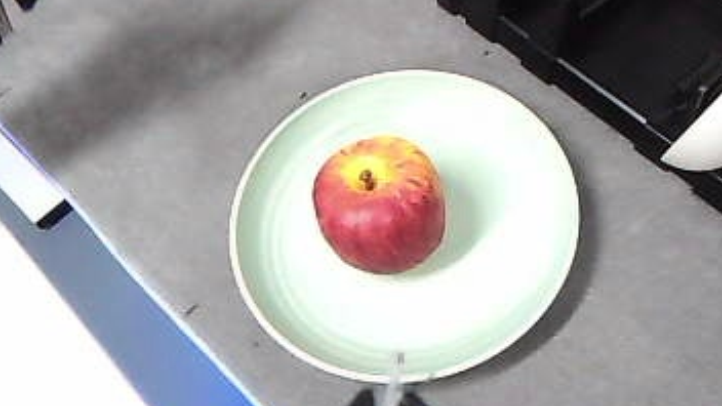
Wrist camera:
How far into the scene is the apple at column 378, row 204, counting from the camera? 47.7 cm
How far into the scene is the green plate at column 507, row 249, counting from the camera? 52.7 cm
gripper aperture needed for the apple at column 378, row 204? 6.7 cm
